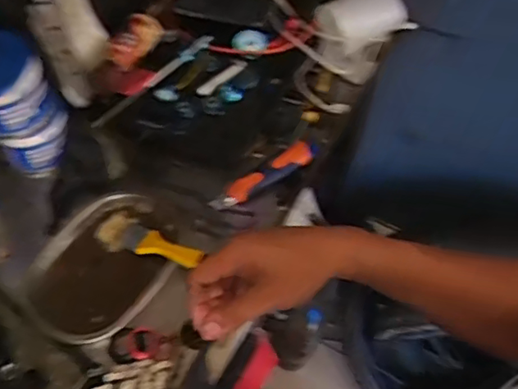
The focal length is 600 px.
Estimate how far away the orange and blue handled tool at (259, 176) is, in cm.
81.2
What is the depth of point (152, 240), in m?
0.741
